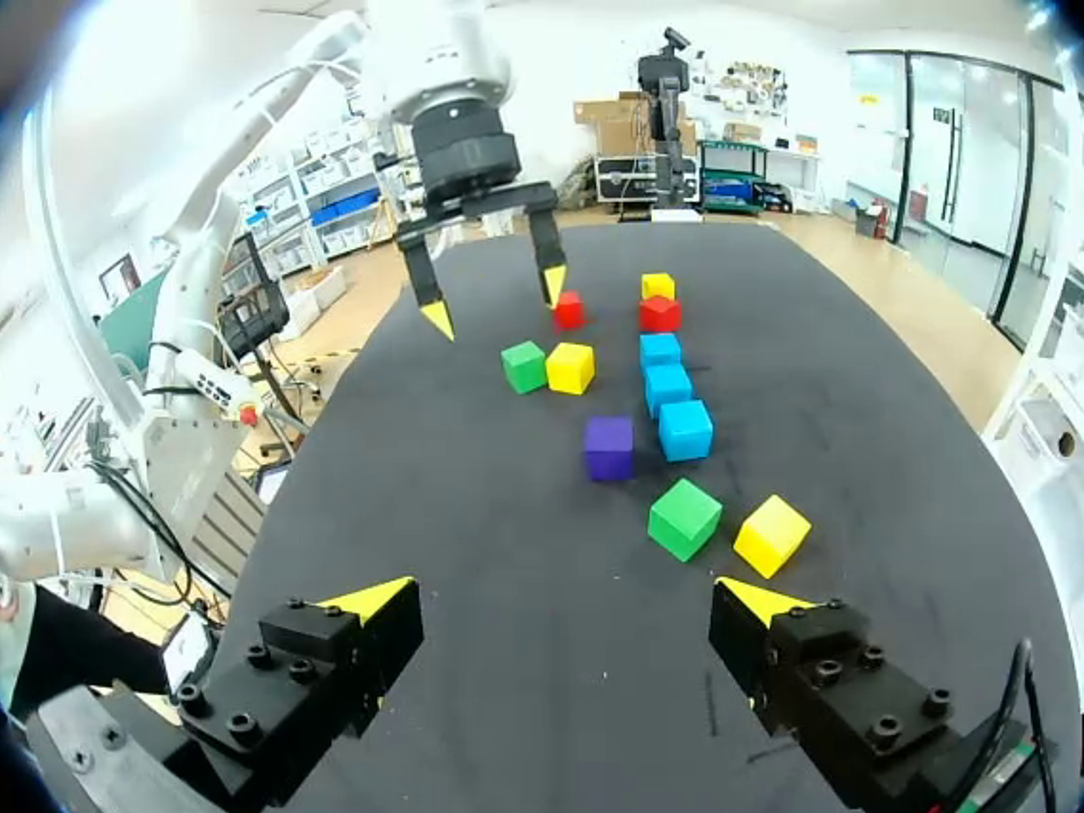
From the image, the width of the purple cube @ (608, 433) is estimated at 3.0 centimeters.
Based on the photo, the length of the purple cube @ (608, 433) is estimated at 4.2 centimeters.
A straight line from the small solid blue cube @ (684, 429) to the yellow cube @ (772, 532) would be 9.2 centimeters long.
